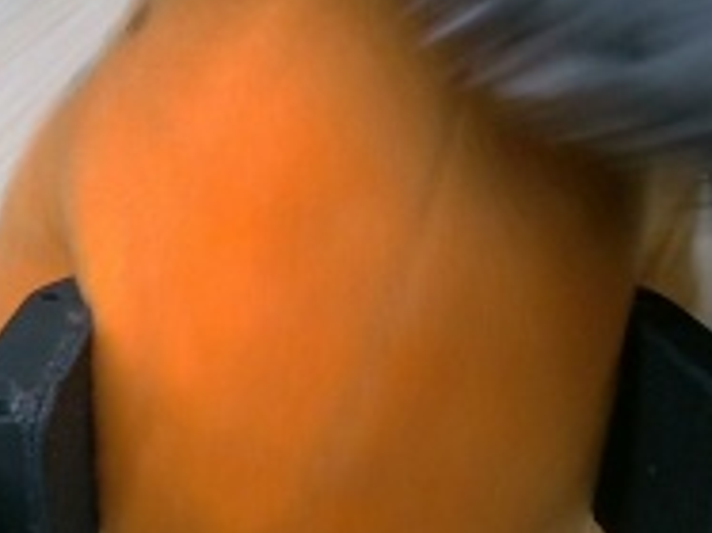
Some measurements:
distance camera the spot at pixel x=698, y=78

6.5 cm

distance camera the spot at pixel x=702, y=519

7.6 cm

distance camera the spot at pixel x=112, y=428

8.1 cm

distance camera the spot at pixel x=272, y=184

7.6 cm

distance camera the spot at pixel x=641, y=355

8.9 cm

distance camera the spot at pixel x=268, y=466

7.7 cm

